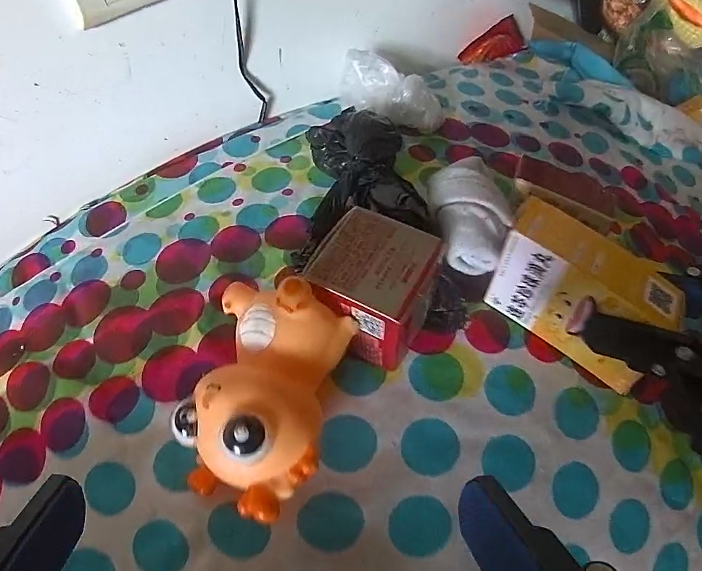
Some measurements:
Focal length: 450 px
distance from camera to the point at [208, 477] (inches)? Reply in plain English. -> In camera coordinates, the point at [208, 477] has a depth of 5.9 in.
Along the optical axis, what's the offset from the point at [62, 542] to the point at [397, 147] (inches)? Reply in plain English. -> With the point at [62, 542] set to zero depth, the point at [397, 147] sits at 6.2 in.
Where along the depth axis is the point at [319, 331], counting from the camera (inches)? Reply in plain English. -> The depth of the point at [319, 331] is 6.2 in.
From where the camera is, is the point at [274, 407] the more distant one compared to the point at [463, 469]? (Y/N) -> N
In this picture, how far from the camera is the point at [494, 366] (inches)? Reply in plain English. -> The distance from the camera to the point at [494, 366] is 7.7 in.
how far between the point at [397, 147] and the point at [62, 542]
(in inches) Reply in plain English. -> In the real scene, the point at [397, 147] and the point at [62, 542] are separated by 8.8 in, point to point.
